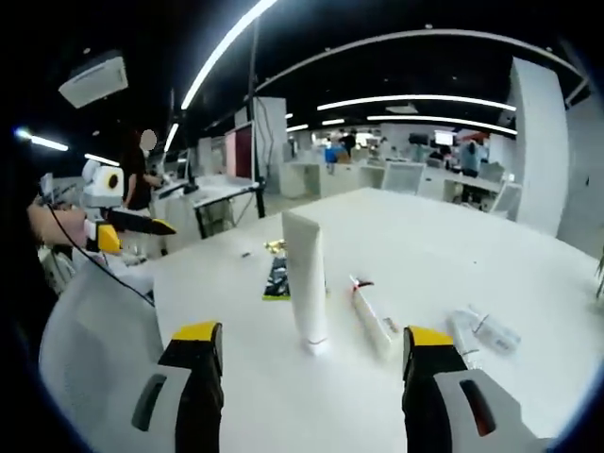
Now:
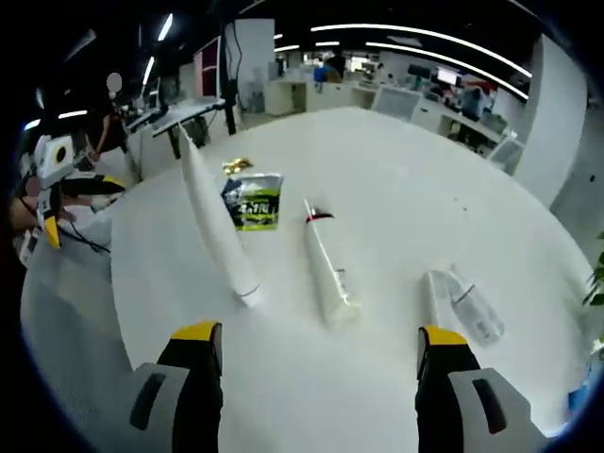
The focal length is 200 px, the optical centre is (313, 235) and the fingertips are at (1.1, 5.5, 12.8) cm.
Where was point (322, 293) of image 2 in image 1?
[374, 339]
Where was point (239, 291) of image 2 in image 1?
[314, 337]
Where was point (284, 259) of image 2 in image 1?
[339, 320]
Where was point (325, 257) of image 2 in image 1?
[372, 313]
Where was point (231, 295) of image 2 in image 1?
[297, 348]
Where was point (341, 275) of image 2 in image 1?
[388, 322]
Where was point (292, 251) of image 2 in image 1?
[346, 313]
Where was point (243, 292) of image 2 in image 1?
[317, 338]
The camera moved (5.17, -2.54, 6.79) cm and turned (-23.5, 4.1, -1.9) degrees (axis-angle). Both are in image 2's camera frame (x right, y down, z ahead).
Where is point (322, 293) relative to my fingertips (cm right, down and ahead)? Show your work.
Match in image 1: (374, 339)
Lens distortion: too large to triangulate
Depth ≈ 20.0 cm
Right of the camera = (x − centre x) × depth ÷ focal length = (322 − 313) × 20.0 ÷ 200 = 0.9 cm
Down from the camera = (y − centre y) × depth ÷ focal length = (293 − 235) × 20.0 ÷ 200 = 5.8 cm
From the fingertips = (right, down, depth) − fingertips = (0.9, 5.8, 20.0) − (1.1, 5.5, 12.8) = (-0.2, 0.3, 7.2) cm
Between the fingers? no
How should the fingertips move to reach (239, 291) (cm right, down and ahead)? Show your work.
Match in image 1: (314, 337)
Lens distortion: too large to triangulate
Depth ≈ 17.3 cm
Right of the camera ≈ -7.0 cm
Down from the camera ≈ 5.2 cm
From the fingertips = (right, down, depth) − fingertips = (-7.0, 5.2, 17.3) − (1.1, 5.5, 12.8) = (-8.1, -0.3, 4.5) cm
Between the fingers? no
